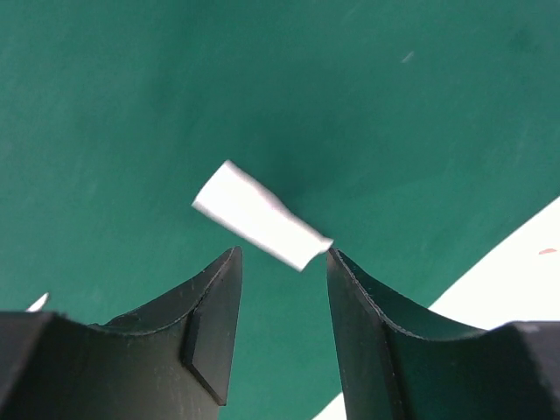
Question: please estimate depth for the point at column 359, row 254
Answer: Roughly 190 millimeters.

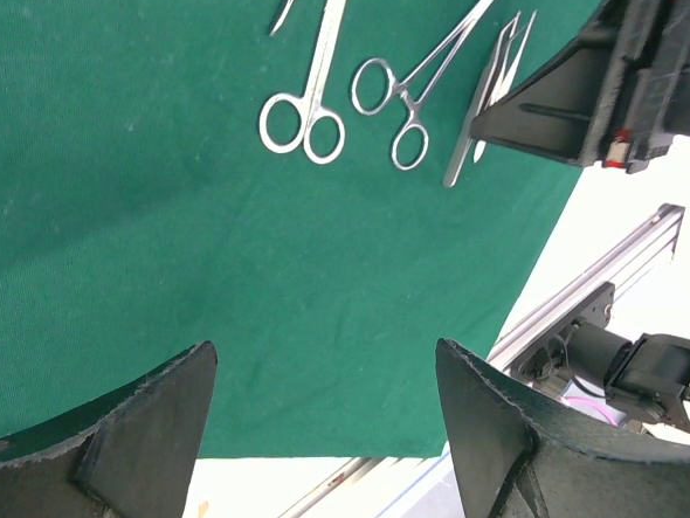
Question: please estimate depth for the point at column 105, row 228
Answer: Roughly 199 millimeters.

